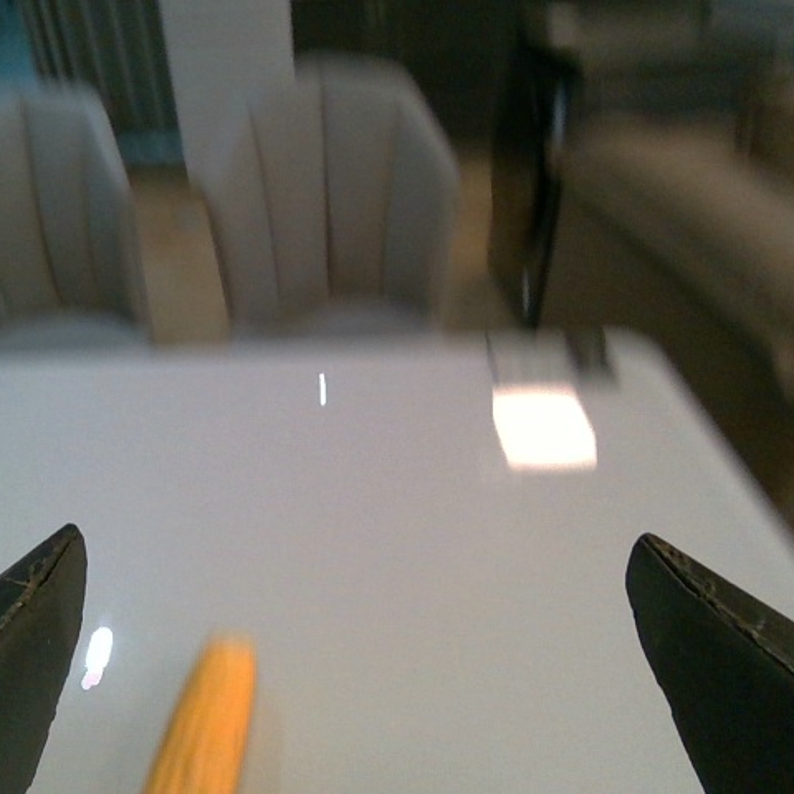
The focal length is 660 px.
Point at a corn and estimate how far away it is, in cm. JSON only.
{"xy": [204, 743], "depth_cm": 31.2}
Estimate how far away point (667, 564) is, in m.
0.09
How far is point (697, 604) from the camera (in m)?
0.08
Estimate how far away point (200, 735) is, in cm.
31.5
